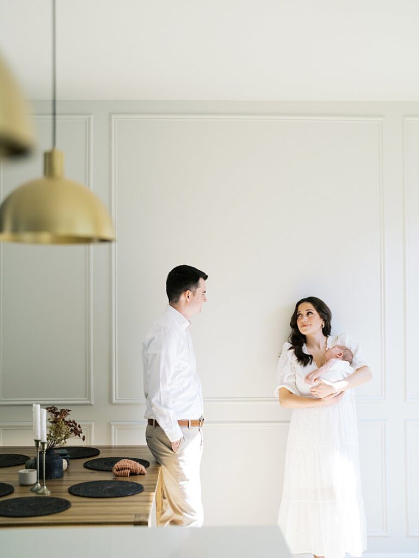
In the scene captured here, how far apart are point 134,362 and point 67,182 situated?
2.57 metres

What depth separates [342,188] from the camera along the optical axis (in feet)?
13.2

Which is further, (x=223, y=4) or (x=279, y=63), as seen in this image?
(x=279, y=63)

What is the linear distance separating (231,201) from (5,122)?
3282 millimetres

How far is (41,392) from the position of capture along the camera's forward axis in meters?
3.92

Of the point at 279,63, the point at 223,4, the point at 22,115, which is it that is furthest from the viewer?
the point at 279,63

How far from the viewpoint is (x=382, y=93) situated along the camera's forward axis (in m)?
3.92

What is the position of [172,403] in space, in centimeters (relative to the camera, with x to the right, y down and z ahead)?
(-20, 65, 313)

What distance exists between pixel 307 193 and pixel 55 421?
7.30ft

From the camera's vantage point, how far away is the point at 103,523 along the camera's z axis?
2.04m

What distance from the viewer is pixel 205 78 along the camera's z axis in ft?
12.0

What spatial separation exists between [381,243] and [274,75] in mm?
1316

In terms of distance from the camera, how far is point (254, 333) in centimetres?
396

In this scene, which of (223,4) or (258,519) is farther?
(258,519)

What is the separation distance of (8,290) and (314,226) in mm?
2085

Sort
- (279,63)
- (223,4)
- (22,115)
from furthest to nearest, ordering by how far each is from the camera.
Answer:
1. (279,63)
2. (223,4)
3. (22,115)

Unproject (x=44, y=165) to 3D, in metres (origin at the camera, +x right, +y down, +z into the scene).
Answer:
(-0.42, -0.29, 1.53)

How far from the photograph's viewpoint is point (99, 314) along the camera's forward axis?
155 inches

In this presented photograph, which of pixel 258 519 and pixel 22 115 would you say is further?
pixel 258 519

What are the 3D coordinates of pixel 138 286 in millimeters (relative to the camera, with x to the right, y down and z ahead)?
(-469, 53, 3957)

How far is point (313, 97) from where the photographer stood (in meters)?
3.98

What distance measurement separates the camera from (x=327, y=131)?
4.04 m

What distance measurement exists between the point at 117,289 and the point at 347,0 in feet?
7.23
